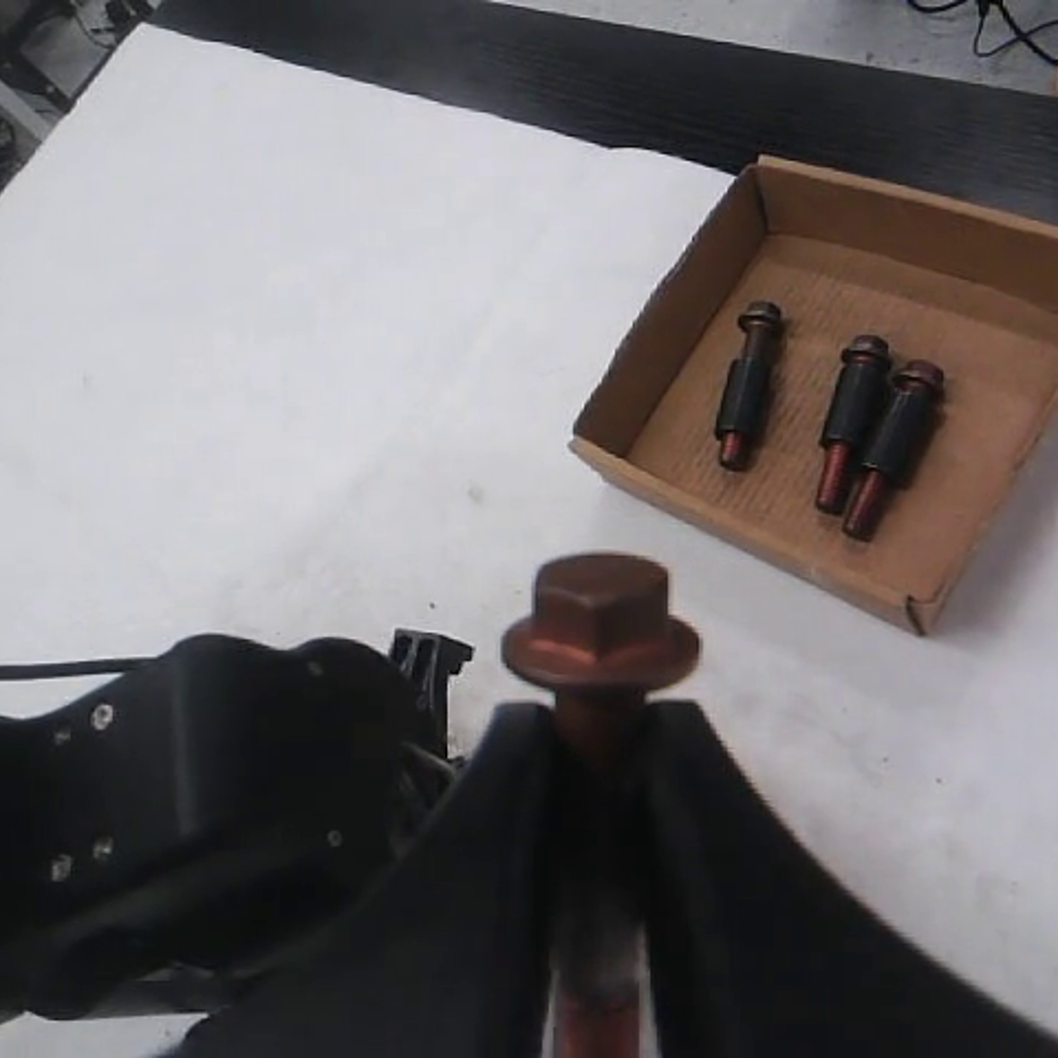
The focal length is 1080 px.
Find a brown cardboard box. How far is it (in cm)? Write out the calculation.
Pixel: (973, 307)
Endpoints: (741, 547), (941, 197)
Apparent size = √((941 - 741)² + (547 - 197)²) = 403 px
True size ≈ 15.7 cm
Distance from the camera = focal length × true size / apparent size = 1080 × 15.7 / 403 = 42.1 cm
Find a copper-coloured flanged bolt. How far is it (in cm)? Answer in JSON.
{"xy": [598, 629], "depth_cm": 10.3}
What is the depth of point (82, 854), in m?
0.21
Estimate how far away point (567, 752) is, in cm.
10.7
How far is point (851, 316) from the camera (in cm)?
45.7
